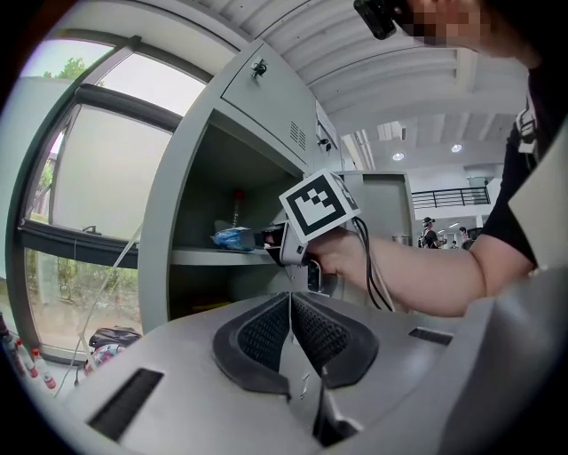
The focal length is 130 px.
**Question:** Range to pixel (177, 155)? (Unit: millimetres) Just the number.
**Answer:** 120

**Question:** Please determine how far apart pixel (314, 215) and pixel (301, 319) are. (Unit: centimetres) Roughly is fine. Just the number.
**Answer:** 10

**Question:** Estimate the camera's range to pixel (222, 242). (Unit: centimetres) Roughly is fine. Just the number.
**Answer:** 24

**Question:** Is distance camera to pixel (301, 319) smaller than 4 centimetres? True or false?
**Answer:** False

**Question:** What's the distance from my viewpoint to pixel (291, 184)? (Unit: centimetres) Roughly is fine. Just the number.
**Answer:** 37

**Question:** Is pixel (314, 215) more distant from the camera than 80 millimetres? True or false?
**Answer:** True

